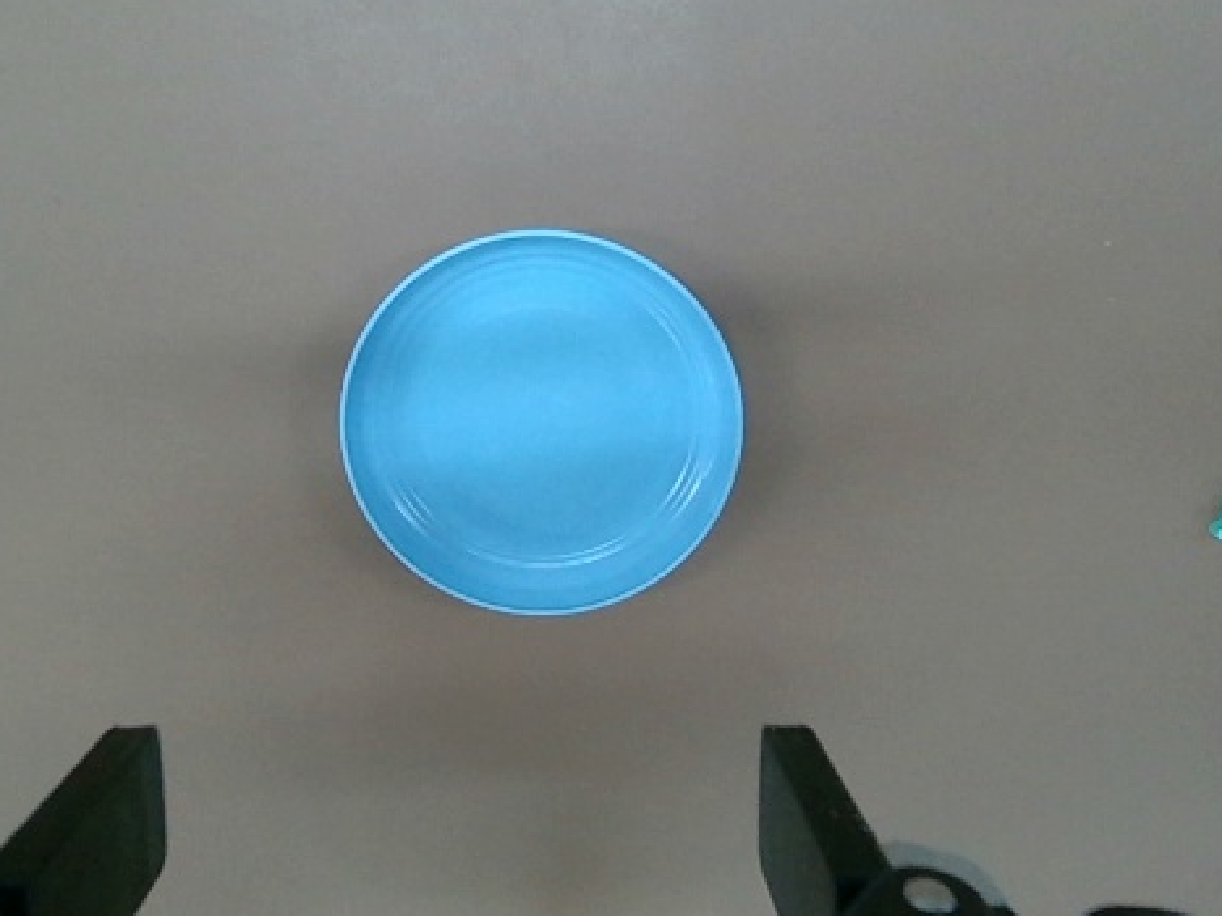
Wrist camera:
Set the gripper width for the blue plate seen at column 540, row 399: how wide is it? It measures about 7.7 in.
